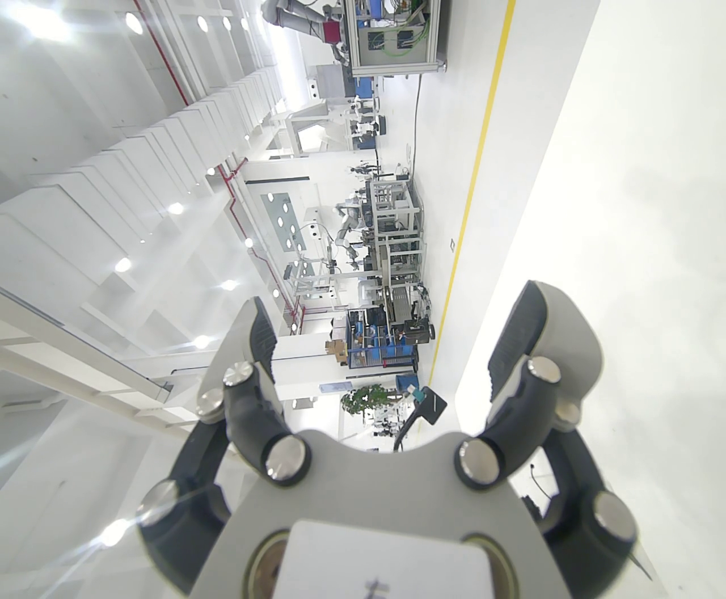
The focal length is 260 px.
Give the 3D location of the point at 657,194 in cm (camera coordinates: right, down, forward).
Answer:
(22.0, -6.9, 20.4)

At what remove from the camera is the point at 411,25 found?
2279 mm

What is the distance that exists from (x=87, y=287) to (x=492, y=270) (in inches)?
182.68

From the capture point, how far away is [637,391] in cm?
22.6

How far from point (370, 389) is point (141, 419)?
4332 mm

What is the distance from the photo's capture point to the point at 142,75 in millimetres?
4544

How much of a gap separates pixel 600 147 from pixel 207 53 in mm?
7978

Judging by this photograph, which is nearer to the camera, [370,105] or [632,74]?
[632,74]

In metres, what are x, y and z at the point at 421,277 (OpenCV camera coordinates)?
(0.677, -0.045, 4.674)

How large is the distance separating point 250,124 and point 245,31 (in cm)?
239.4

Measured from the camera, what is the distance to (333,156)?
23.267 ft

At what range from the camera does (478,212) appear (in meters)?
2.127

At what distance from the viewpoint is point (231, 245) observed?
253.89 inches

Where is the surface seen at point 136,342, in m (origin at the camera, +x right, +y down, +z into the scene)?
(-3.984, 1.000, 4.065)

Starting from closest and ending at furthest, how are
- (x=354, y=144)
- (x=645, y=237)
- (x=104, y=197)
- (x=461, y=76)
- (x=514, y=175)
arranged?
(x=645, y=237) < (x=514, y=175) < (x=461, y=76) < (x=104, y=197) < (x=354, y=144)

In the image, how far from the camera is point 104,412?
12.518 ft

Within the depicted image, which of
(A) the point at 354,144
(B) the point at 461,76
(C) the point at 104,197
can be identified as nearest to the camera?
(B) the point at 461,76

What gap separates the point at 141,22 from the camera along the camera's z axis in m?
4.468

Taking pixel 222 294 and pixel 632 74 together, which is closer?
pixel 632 74

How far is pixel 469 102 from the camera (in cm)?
206.9

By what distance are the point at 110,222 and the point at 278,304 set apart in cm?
507.3

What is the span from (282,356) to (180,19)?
7240 millimetres
